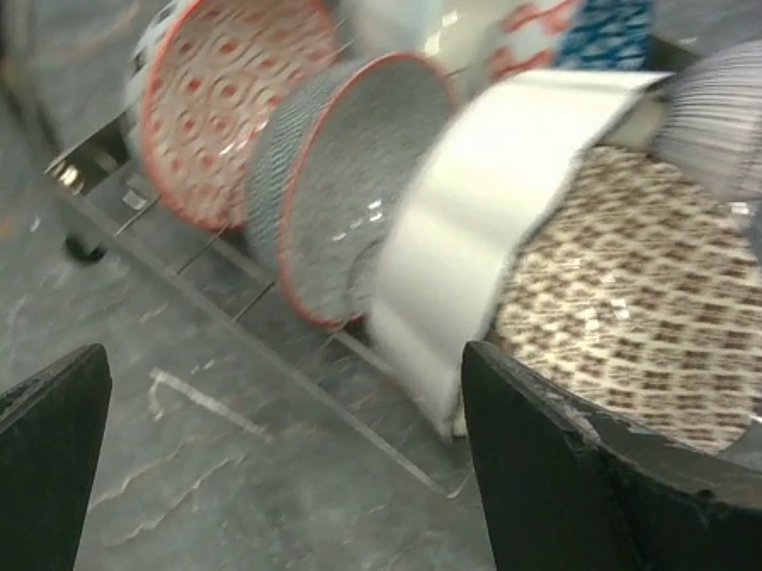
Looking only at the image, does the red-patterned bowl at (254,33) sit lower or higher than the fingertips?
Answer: Higher.
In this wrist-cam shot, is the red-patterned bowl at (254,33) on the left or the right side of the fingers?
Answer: left
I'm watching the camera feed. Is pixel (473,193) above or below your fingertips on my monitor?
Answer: Above.
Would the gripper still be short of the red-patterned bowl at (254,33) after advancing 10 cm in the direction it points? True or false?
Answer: True.
